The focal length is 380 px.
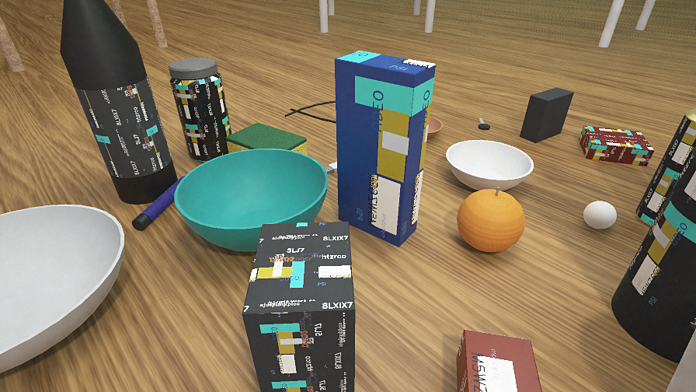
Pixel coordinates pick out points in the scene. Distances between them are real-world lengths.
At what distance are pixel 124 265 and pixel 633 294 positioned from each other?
48.3 centimetres

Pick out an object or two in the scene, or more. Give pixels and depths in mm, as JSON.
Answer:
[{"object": "jar", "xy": [201, 106], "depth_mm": 534}, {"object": "box", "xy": [615, 145], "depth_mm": 569}, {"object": "bowl", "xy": [250, 194], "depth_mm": 488}]

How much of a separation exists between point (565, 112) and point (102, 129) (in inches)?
26.80

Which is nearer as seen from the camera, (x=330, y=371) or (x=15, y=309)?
(x=330, y=371)

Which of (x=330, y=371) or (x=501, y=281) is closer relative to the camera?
(x=330, y=371)

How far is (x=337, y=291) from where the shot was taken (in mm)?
213

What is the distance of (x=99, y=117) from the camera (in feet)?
1.411

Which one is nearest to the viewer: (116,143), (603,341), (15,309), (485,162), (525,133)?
(603,341)

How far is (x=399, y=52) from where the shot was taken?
1148 mm

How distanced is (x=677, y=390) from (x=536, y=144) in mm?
458

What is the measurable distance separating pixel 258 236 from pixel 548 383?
0.885 feet

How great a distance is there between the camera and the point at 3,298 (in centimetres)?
36.3

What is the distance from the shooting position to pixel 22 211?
0.392 metres

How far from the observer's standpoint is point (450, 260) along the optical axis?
40.7 centimetres

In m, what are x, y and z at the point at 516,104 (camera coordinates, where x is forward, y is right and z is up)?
(0.785, 0.346, 0.187)

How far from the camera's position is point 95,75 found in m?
0.405

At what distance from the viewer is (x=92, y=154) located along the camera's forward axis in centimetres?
61.4

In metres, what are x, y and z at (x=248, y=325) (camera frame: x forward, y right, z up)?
(0.207, -0.054, -0.070)
